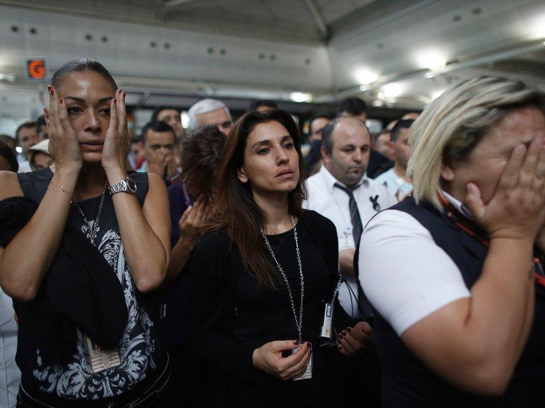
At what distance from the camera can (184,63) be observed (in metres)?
10.8

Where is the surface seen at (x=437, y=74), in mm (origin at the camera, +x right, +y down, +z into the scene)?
(4209, -3316, 10706)

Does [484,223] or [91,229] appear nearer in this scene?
[484,223]

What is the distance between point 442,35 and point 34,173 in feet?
33.9

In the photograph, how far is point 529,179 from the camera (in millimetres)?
1031

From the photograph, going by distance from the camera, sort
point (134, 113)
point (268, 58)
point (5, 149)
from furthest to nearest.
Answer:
point (268, 58) → point (134, 113) → point (5, 149)

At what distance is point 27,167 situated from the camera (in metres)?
4.28

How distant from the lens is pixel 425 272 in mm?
1022

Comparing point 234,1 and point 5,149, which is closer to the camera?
point 5,149

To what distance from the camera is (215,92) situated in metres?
11.3

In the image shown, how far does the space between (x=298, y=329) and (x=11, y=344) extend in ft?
4.23

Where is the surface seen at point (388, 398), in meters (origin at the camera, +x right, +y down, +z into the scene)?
(0.35, 0.59, 1.28)

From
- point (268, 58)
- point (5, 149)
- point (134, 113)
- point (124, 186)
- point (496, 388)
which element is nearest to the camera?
point (496, 388)

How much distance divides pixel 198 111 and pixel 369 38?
8736 mm

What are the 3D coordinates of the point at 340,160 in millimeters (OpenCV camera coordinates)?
(531, -341, 3292)

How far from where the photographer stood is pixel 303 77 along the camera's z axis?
41.0 feet

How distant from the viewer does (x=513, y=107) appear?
114cm

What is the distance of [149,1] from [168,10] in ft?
1.46

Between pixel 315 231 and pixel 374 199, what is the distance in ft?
4.25

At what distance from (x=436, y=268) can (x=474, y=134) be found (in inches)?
15.8

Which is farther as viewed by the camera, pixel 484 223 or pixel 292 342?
pixel 292 342

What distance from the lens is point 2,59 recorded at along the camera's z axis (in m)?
8.90

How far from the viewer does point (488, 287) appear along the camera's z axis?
0.97 meters
